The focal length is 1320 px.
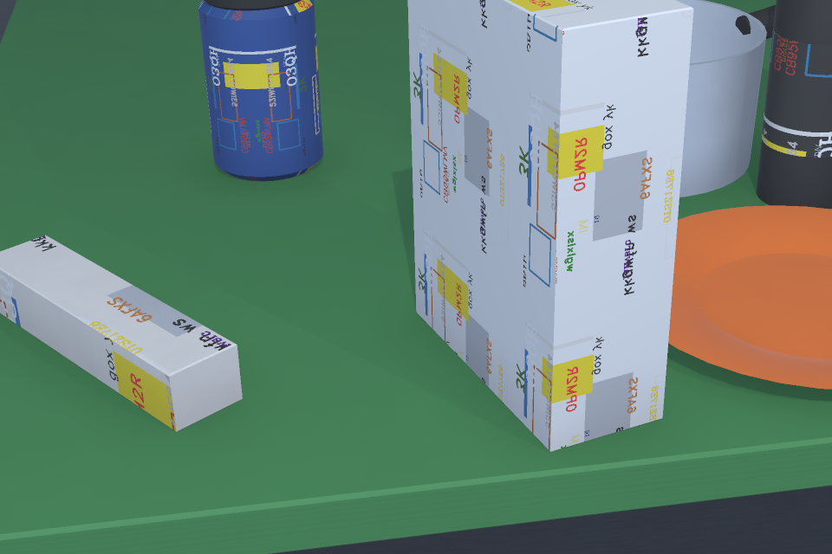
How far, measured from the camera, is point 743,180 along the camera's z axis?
0.920 meters

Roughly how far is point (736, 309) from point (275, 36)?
14.08 inches

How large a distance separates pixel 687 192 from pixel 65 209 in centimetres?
42.6

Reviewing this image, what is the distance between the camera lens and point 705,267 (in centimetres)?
79.4

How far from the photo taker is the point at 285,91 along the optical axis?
907 millimetres

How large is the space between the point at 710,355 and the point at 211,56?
41.3 cm

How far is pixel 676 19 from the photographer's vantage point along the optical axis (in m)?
0.562

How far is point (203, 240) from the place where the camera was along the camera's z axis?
85.7 cm

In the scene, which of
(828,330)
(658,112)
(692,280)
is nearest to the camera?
(658,112)

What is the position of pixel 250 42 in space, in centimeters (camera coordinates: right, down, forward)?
(-11.1, -15.8, 88.5)

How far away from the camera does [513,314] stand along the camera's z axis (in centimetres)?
64.3

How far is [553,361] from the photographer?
2.015 feet

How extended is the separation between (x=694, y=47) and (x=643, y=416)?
1.411 feet

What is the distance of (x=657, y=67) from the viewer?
568 mm

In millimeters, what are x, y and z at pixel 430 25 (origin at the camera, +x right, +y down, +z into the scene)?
(7, -126, 659)

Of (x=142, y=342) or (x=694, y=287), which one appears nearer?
(x=142, y=342)
